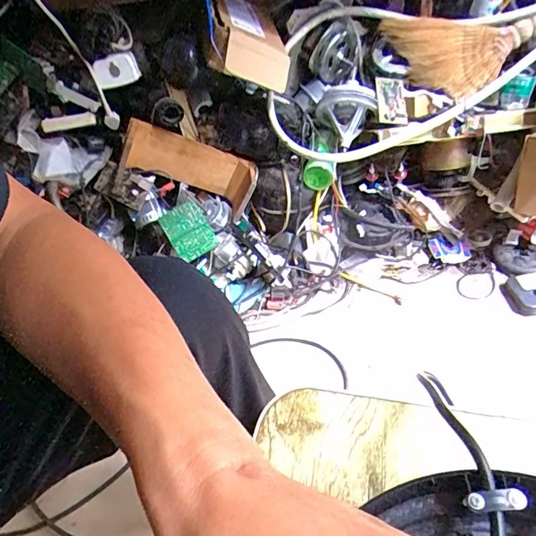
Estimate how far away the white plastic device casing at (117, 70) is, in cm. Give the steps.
Endpoints: (96, 78), (137, 63)
Real size: about 9.0 cm
Apparent size = sqrt((137 - 96)^2 + (78 - 63)^2) = 44 px
Focal length: about 440 px
Depth = focal length * real size / apparent size = 440 * 9.0 / 44 = 90.0 cm
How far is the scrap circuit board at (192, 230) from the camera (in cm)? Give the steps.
Endpoints: (174, 207), (202, 255)
Real size: about 12.8 cm
Apparent size = sqrt((202 - 174)^2 + (255 - 207)^2) = 56 px
Depth = focal length * real size / apparent size = 440 * 12.8 / 56 = 100.6 cm
